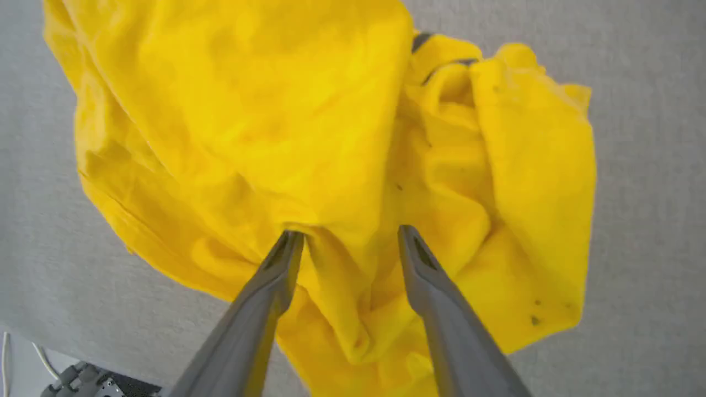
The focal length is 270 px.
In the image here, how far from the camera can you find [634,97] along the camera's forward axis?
13.1 centimetres

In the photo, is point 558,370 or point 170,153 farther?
point 558,370

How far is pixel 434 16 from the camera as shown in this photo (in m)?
0.15

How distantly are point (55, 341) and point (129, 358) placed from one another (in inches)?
2.45

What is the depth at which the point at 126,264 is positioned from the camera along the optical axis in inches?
6.44

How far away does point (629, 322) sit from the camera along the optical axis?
0.13 m

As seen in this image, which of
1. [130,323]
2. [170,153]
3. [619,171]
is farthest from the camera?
[130,323]

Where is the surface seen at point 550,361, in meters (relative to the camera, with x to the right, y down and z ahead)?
(0.107, 0.089, 0.141)

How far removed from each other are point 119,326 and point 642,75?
1.101ft

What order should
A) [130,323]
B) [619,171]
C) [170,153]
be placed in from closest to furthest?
1. [170,153]
2. [619,171]
3. [130,323]

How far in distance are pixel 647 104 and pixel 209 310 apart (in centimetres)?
26.5

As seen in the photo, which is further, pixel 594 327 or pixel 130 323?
pixel 130 323

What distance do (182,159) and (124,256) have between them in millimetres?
108

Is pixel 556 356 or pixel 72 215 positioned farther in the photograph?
pixel 72 215

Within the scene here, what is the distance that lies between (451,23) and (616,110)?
0.10m

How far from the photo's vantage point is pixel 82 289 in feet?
0.55

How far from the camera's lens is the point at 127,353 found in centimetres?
17.2

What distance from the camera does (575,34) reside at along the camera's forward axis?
0.464 ft

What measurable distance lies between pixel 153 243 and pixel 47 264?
4.73 inches

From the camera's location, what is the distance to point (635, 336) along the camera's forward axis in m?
0.13

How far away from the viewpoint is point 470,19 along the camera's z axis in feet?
0.49

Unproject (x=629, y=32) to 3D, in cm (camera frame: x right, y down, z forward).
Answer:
(15.2, -8.9, 13.8)

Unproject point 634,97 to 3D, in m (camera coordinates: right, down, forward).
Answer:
(0.144, -0.050, 0.131)
